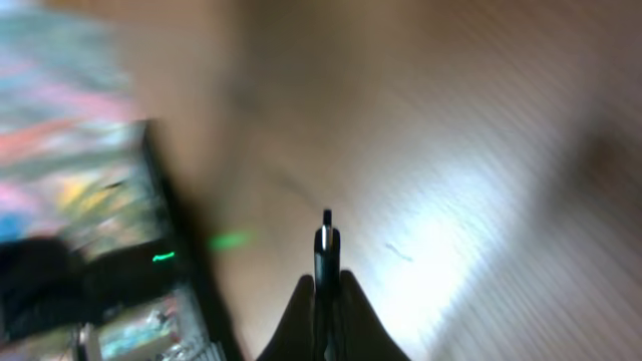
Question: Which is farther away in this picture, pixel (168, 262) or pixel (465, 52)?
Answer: pixel (168, 262)

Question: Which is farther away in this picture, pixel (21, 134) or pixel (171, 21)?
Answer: pixel (21, 134)

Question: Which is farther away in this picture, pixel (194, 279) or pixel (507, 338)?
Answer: pixel (194, 279)

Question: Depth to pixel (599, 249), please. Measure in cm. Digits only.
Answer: 11

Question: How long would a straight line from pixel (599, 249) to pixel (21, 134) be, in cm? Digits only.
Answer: 105

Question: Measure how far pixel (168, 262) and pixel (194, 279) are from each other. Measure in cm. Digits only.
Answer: 3

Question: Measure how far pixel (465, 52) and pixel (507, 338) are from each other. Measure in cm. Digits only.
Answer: 12

